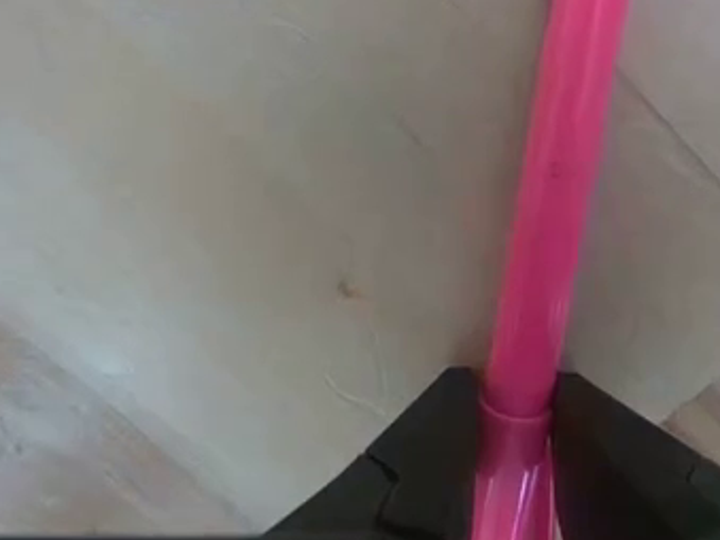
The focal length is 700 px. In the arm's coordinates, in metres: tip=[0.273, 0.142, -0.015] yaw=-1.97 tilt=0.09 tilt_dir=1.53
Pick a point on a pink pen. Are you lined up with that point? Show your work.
Pink pen: pixel (559, 166)
Where the gripper would land: (509, 394)
Gap right in the picture ≈ 0.005 m
Gap up in the picture ≈ 0.038 m
Picture right, in the arm's axes = (cos(yaw), sin(yaw)) = (cos(-1.97), sin(-1.97)) = (-0.389, -0.921)
Picture up, in the arm's axes = (-sin(yaw), cos(yaw)) = (0.921, -0.389)
Move = gap right · picture right + gap up · picture up = 0.005 · (-0.389, -0.921) + 0.038 · (0.921, -0.389) = (0.033, -0.019) m
Target = tip + move = (0.273, 0.142) + (0.033, -0.019) = (0.306, 0.123) m
Length of the move = √(0.033² + (-0.019)²) = 0.038 m
Lined up (within 0.02 m)? 0.038 ≥ 0.02, so no
